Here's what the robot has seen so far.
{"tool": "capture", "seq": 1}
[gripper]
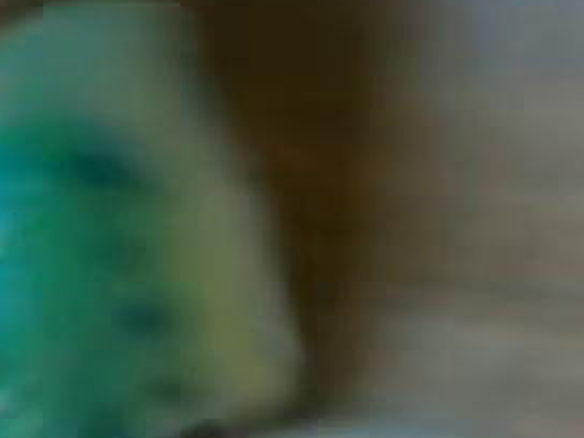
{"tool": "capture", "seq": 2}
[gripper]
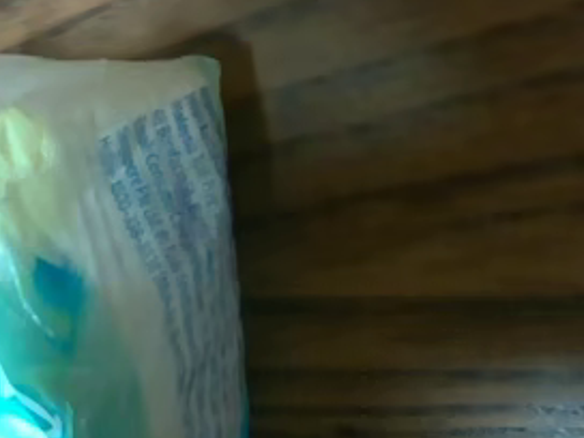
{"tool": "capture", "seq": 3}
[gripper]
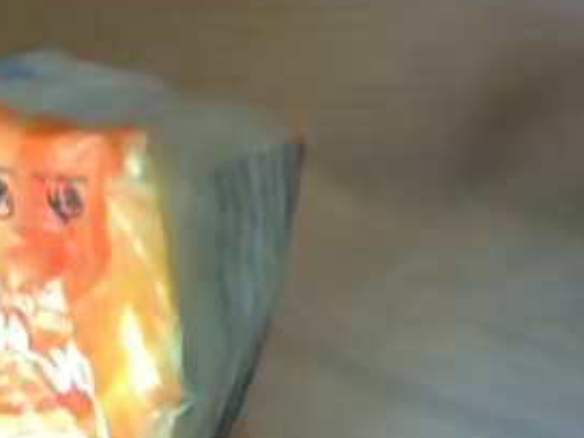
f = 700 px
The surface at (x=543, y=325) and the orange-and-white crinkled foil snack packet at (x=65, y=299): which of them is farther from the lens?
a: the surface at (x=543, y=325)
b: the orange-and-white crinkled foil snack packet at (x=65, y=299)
a
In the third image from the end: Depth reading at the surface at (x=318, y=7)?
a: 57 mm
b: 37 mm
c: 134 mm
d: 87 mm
d
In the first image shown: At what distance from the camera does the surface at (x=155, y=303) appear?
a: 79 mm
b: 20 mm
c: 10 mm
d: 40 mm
a
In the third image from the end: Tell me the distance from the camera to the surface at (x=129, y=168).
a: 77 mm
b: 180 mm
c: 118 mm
a
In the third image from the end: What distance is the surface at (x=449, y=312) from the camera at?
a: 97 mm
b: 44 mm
a
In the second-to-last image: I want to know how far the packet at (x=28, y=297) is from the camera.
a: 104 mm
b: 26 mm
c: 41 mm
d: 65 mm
d
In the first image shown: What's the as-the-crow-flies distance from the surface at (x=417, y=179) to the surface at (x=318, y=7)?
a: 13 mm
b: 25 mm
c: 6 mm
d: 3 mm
b
